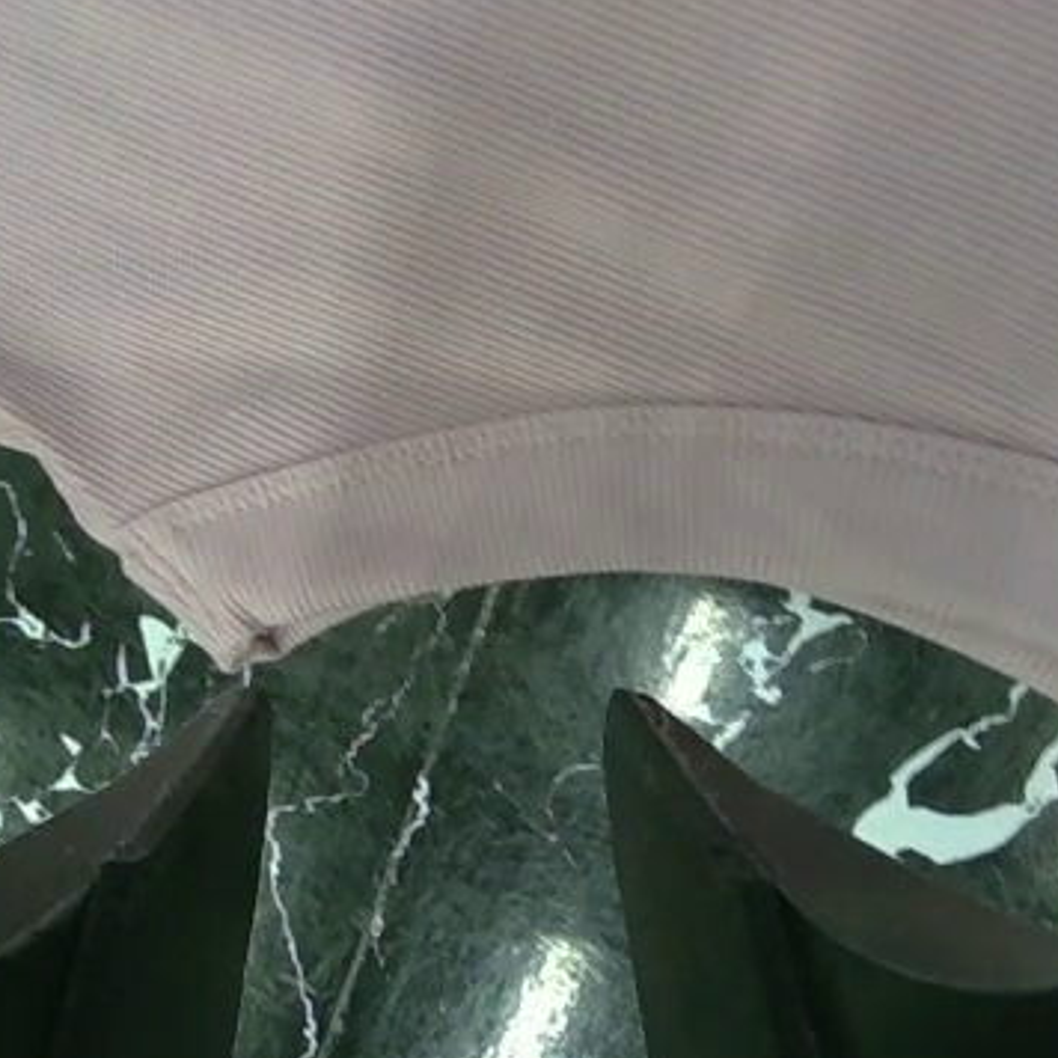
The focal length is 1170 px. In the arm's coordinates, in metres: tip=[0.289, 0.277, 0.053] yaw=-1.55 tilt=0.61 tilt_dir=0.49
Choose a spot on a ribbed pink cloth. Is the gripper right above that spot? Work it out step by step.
Ribbed pink cloth: pixel (872, 227)
Spot straight below the gripper: (514, 607)
Gap right in the picture ≈ 0.048 m
Gap up in the picture ≈ 0.059 m
Picture right, in the arm's axes = (cos(yaw), sin(yaw)) = (cos(-1.55), sin(-1.55)) = (0.021, -1.000)
Picture up, in the arm's axes = (-sin(yaw), cos(yaw)) = (1.000, 0.021)
Move = gap right × picture right + gap up × picture up = 0.048 × (0.021, -1.000) + 0.059 × (1.000, 0.021) = (0.060, -0.047) m
New position = tip + move = (0.289, 0.277) + (0.060, -0.047) = (0.349, 0.230) m
Distance to move = √(0.060² + (-0.047)²) = 0.076 m
Lined up (within 0.02 m)? 0.076 ≥ 0.02, so no
